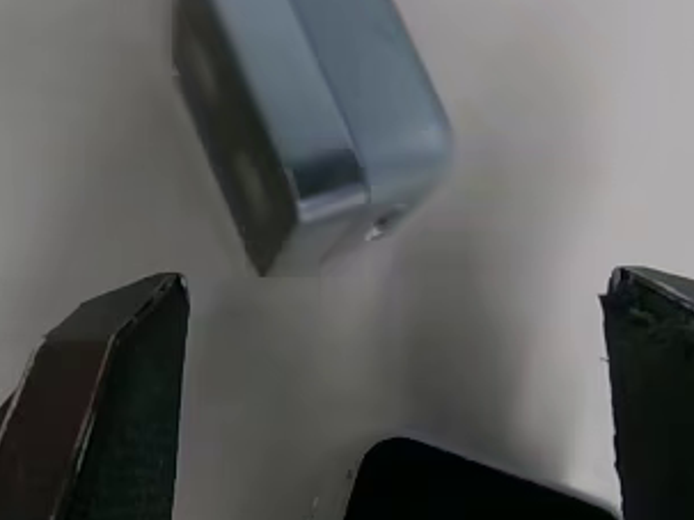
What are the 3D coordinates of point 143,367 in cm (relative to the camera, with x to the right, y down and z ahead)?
(-1.9, 1.0, 8.5)

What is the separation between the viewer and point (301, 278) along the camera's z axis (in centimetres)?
14.1

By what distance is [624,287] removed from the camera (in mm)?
97

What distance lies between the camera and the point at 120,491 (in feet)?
0.242

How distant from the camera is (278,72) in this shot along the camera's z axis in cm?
12.3

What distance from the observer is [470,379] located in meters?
0.141

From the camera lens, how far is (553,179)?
152 mm

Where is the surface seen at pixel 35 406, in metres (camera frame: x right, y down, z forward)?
(-0.024, 0.011, 0.069)

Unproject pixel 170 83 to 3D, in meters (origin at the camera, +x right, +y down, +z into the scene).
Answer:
(-0.030, -0.030, 0.150)

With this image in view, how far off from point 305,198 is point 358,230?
0.016m

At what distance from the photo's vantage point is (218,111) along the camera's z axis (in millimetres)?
135

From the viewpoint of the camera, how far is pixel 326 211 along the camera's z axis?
0.396 feet

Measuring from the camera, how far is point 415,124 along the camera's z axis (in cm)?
12.7

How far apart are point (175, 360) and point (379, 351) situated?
1.57 inches

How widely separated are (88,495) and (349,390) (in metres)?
0.074
